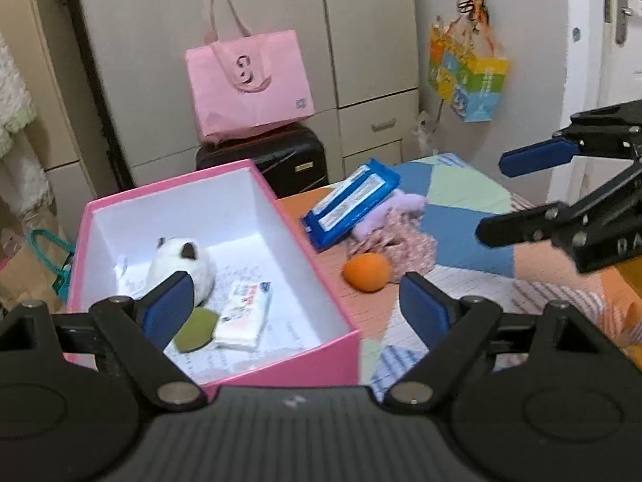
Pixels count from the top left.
Input: Jaw opening for the orange sponge egg, in centimeters? Leave out the unit.
Output: 4.6
Input: Tell me the distance from the viewpoint to the pink box. Give it in centimeters. Leave out the unit.
Output: 49.1
